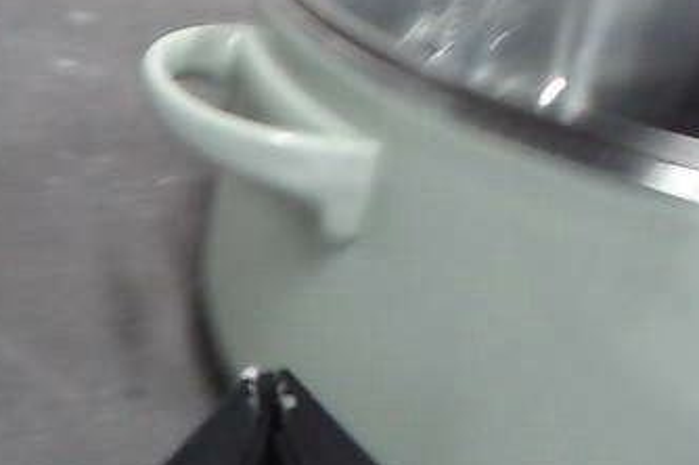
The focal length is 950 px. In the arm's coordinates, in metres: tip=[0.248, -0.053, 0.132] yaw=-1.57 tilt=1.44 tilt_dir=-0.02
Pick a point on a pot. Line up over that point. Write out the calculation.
Pot: at (561, 145)
Spot straight below the gripper: below the picture
Offset right in the picture ≈ 0.054 m
Offset up in the picture ≈ 0.064 m
Picture right, in the arm's axes = (cos(yaw), sin(yaw)) = (cos(-1.57), sin(-1.57)) = (0.001, -1.000)
Picture up, in the arm's axes = (-sin(yaw), cos(yaw)) = (1.000, 0.001)
Move = offset right × picture right + offset up × picture up = 0.054 × (0.001, -1.000) + 0.064 × (1.000, 0.001) = (0.064, -0.054) m
Target = tip + move = (0.248, -0.053) + (0.064, -0.054) = (0.312, -0.107) m
Distance to move = √(0.064² + (-0.054)²) = 0.084 m
Lined up before the move (within 0.02 m)? 0.084 ≥ 0.02, so no
